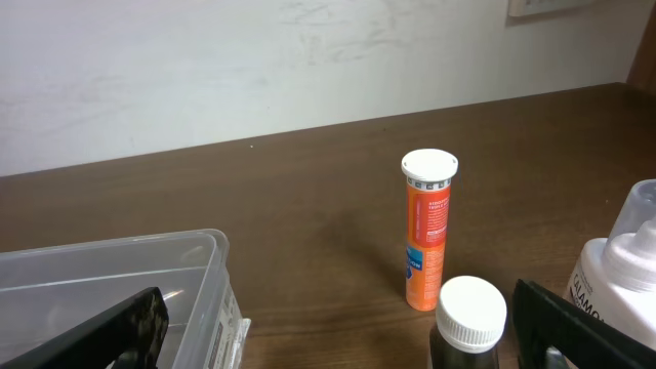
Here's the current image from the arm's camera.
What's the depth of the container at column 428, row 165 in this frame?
207 millimeters.
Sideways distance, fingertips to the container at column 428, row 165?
64 millimeters to the right.
